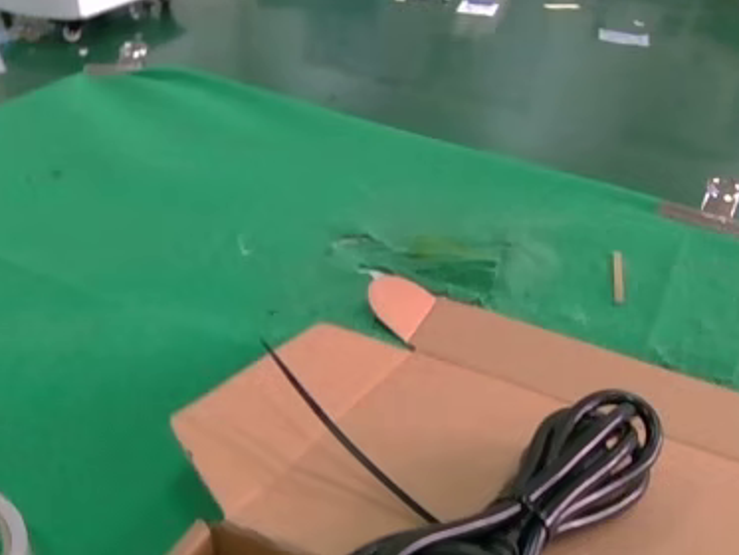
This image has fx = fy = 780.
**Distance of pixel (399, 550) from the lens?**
Roughly 21.1 cm

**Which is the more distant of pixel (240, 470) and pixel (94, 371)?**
Pixel (94, 371)

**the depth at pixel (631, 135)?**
Roughly 243.2 cm

